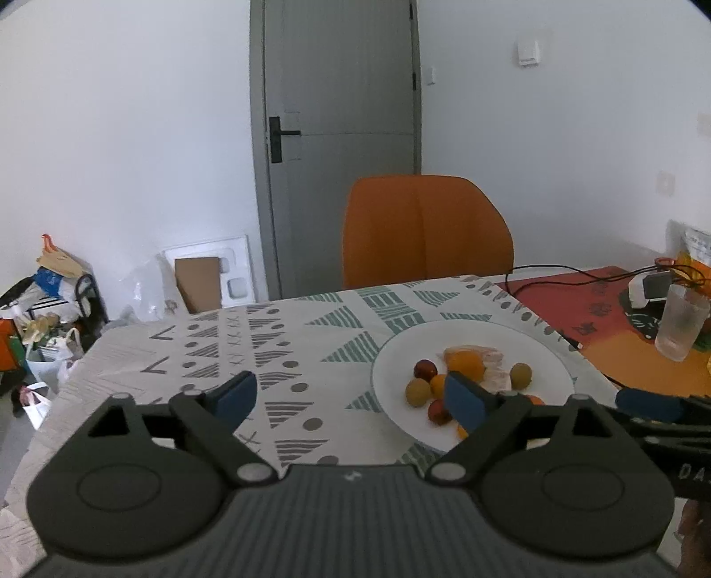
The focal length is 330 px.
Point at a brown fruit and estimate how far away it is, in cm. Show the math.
Location: (418, 392)
Endpoints: (418, 378), (418, 407)
Span in pixels = 407 − 378 = 29 px
Physical span ≈ 2.8 cm
Distance = focal length × physical span ÷ span in pixels = 330 × 2.8 ÷ 29 = 31.9 cm
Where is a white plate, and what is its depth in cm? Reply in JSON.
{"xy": [428, 340], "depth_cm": 37.5}
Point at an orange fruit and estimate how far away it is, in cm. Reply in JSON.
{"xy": [465, 362], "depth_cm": 32.0}
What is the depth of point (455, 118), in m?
1.321
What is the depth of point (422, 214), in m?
0.832
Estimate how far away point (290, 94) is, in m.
1.382
